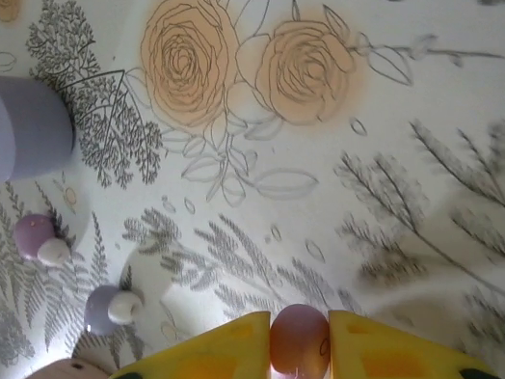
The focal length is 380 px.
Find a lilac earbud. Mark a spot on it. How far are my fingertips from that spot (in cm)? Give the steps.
Where the fingertips would meet: pixel (299, 330), depth: about 9.3 cm
Lilac earbud: pixel (36, 240), depth: about 16.7 cm
Ahead = object depth - fingertip depth = 16.7 - 9.3 = 7.4 cm
Right of the fingertips: about -11.7 cm
Down from the fingertips: about -1.2 cm
Straight-line distance = sqrt(ahead^2 + right^2 + down^2) = sqrt(7.4^2 + (-11.7)^2 + (-1.2)^2) = 13.9 cm
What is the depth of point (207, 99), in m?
0.114
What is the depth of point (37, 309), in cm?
20.7
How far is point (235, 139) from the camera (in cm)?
11.2
